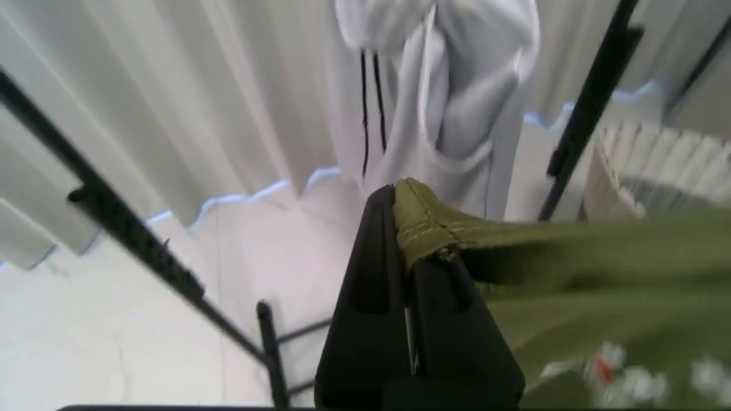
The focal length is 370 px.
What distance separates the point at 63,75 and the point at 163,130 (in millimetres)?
280

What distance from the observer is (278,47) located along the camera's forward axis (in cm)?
102.4

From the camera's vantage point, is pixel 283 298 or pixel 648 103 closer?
pixel 283 298

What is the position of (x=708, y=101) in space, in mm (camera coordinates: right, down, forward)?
(1221, -377, 1296)

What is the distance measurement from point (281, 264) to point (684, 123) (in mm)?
1567

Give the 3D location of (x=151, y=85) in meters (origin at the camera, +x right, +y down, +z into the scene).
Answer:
(-0.580, -0.336, 1.009)

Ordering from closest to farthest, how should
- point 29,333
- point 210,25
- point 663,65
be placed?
1. point 210,25
2. point 29,333
3. point 663,65

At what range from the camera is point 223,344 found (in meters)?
1.052

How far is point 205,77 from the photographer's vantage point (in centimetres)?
102.7

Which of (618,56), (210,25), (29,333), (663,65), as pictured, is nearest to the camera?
(618,56)

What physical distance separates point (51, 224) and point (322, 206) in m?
0.863

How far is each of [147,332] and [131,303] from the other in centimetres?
12.8

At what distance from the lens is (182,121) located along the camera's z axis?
1111 millimetres

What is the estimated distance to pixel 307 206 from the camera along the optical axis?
1.337 metres

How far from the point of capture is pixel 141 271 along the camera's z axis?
1.220 metres

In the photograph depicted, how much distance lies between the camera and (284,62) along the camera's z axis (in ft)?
3.475

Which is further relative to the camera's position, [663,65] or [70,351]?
[663,65]

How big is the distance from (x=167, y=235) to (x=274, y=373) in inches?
26.16

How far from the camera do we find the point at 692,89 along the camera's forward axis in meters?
1.361

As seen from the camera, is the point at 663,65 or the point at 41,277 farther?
the point at 663,65

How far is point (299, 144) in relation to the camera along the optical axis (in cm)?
127.0

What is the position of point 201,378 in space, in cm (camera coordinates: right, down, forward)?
(-43.8, 46.5, 100.1)

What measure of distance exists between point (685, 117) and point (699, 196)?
0.753 metres
